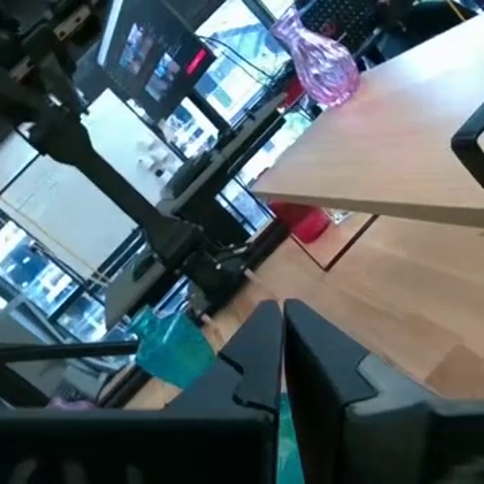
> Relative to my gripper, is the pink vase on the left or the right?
right
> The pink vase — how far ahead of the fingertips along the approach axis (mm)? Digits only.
402
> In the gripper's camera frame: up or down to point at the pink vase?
up
